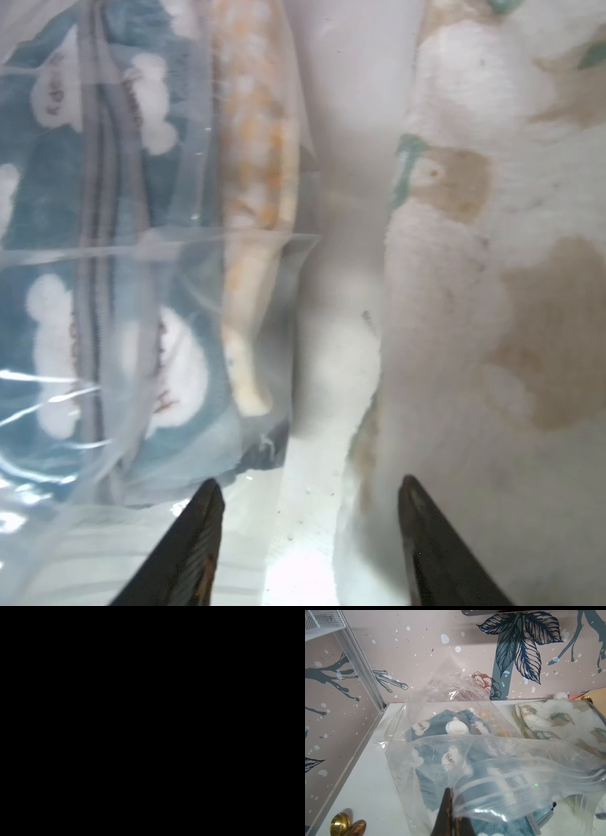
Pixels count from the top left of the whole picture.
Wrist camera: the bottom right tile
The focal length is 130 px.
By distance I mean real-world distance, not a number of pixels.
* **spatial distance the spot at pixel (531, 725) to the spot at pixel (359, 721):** 65.2 cm
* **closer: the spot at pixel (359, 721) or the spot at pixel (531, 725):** The spot at pixel (531, 725)
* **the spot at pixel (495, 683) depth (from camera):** 59.4 cm
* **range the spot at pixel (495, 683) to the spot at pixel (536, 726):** 26.6 cm
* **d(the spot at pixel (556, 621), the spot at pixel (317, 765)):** 88.6 cm
